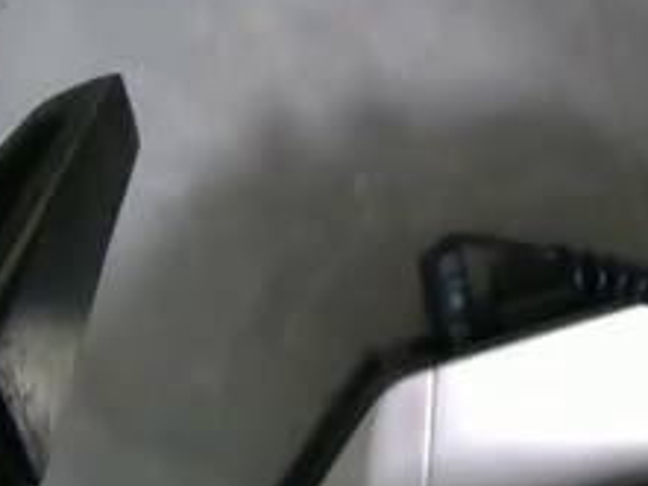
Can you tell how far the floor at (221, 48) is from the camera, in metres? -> Looks like 0.651 m.
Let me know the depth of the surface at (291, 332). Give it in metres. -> It's roughly 0.689 m from the lens.
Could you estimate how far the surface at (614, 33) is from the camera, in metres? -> 0.642 m.
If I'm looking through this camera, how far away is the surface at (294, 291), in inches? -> 26.9 in, roughly.
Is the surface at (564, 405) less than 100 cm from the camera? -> yep
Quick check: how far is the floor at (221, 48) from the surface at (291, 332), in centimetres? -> Close to 20.4 cm.
